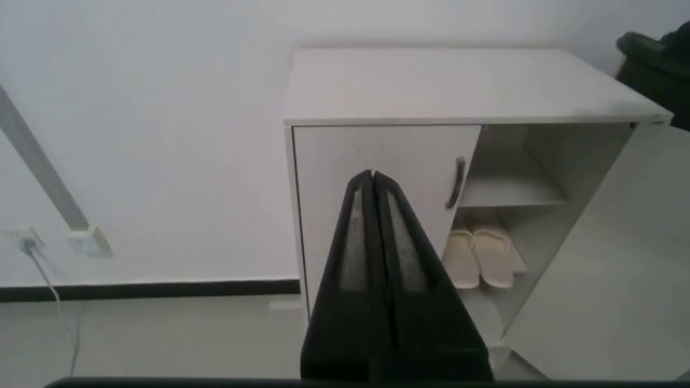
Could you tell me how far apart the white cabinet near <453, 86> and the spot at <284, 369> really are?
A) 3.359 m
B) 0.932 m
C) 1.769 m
B
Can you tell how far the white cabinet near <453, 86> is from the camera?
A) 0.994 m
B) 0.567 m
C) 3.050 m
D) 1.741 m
B
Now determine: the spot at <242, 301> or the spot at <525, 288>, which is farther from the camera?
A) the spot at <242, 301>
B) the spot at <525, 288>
A
